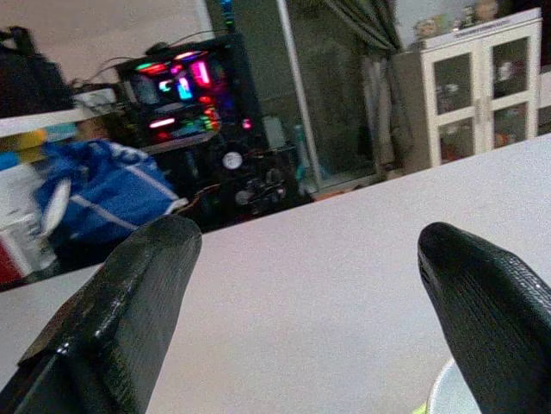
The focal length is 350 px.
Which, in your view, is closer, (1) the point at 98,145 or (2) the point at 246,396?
(2) the point at 246,396

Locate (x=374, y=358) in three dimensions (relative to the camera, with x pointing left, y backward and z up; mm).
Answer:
(-80, -293, -127)

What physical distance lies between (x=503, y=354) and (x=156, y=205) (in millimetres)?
779

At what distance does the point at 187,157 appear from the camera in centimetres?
98.1

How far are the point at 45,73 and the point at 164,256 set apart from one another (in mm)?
1125

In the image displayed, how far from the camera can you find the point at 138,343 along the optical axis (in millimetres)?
65

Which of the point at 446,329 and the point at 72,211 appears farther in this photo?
the point at 72,211

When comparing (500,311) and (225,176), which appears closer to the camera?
(500,311)

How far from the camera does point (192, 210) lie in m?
0.856

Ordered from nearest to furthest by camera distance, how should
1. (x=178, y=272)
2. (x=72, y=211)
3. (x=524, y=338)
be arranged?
1. (x=524, y=338)
2. (x=178, y=272)
3. (x=72, y=211)

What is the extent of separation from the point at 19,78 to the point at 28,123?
0.161 meters

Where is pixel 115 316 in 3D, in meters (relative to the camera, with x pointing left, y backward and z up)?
(0.029, -0.060, -0.019)

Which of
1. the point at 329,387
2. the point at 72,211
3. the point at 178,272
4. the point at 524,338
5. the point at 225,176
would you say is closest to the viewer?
the point at 524,338

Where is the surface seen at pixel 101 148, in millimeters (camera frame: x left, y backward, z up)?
(400, -774, 130)

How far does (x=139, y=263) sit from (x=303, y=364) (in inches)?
10.79

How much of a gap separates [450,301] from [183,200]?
854 millimetres

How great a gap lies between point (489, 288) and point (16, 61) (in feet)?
3.618

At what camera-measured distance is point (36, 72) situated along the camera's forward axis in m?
0.907

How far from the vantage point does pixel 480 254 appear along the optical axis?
75 mm

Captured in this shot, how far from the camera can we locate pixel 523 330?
6.1 cm

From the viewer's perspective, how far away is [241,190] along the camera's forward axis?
0.960 m

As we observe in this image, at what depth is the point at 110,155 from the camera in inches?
31.40

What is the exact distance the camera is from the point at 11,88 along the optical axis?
2.686ft
